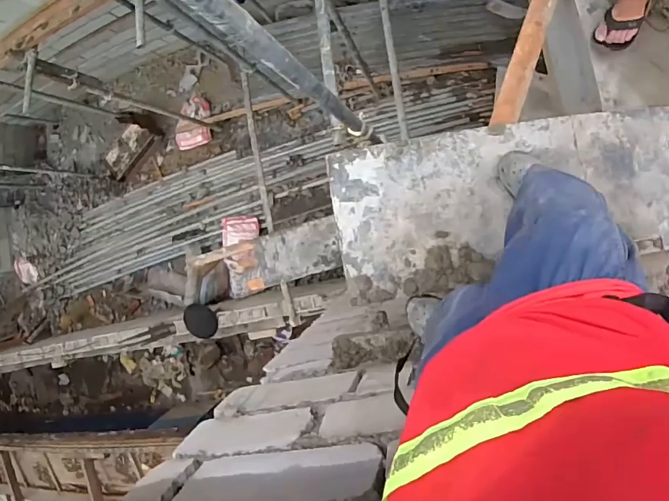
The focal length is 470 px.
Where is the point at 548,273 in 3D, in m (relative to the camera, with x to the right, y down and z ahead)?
(0.242, 0.026, 0.496)

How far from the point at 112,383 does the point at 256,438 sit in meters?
5.276

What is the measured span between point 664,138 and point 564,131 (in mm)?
305

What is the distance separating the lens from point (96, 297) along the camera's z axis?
4.813 metres

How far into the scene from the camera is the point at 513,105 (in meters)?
1.151

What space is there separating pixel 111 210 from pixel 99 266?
24.39 inches

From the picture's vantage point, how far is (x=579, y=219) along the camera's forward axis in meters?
0.526

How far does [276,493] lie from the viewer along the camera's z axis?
72.7 cm

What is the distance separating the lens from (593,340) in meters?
0.327

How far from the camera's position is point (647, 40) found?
110.6cm

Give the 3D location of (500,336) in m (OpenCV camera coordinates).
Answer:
(0.142, 0.074, 0.384)

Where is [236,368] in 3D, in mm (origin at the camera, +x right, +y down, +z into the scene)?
(-1198, 1364, 5411)

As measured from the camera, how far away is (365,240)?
1216 mm

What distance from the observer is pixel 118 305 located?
4852 mm

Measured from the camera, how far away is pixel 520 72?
1.125 meters

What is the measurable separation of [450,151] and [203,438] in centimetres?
93.6
